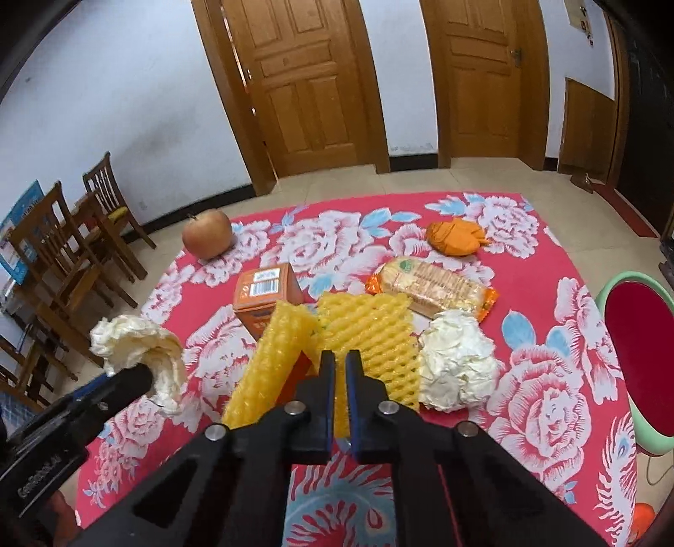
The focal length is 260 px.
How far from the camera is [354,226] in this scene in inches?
12.15

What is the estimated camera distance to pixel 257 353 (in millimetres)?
117

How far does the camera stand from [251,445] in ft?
0.196

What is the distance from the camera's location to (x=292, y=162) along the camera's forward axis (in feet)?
6.019

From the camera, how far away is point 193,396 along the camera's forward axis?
7.51 inches

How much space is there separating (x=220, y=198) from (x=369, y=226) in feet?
6.179

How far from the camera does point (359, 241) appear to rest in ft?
0.941

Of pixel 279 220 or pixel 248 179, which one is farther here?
pixel 248 179

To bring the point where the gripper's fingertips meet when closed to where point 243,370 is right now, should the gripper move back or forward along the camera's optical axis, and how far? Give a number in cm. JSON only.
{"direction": "forward", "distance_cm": 7.2}

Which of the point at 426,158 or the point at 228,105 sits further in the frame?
the point at 426,158

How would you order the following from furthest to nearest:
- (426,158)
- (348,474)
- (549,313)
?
(426,158), (549,313), (348,474)

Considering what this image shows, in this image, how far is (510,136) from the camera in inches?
58.85

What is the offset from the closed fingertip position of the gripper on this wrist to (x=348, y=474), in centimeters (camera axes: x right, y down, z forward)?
(0.6, 7.8, 0.4)

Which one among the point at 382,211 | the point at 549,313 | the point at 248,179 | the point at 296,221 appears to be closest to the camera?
the point at 549,313

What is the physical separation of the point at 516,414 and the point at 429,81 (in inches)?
69.79

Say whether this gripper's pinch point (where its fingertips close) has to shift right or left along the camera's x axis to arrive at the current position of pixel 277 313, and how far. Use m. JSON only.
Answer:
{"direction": "left", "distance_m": 0.031}

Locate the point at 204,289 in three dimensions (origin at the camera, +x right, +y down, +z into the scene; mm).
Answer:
(-165, -4, 289)

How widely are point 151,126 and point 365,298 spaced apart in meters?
2.143

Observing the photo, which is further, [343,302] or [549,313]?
[549,313]

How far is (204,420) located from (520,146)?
2524 millimetres

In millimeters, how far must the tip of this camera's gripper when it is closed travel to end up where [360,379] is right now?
33

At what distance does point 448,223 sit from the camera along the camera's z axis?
24.0 cm

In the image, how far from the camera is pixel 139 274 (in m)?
1.406

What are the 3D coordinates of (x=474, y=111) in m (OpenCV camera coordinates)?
(1.029, -1.369, 1.392)

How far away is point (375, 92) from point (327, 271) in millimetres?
1562

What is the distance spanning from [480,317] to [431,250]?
0.324 feet

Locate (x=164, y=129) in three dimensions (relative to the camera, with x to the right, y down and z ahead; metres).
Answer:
(-1.260, -1.183, 1.273)
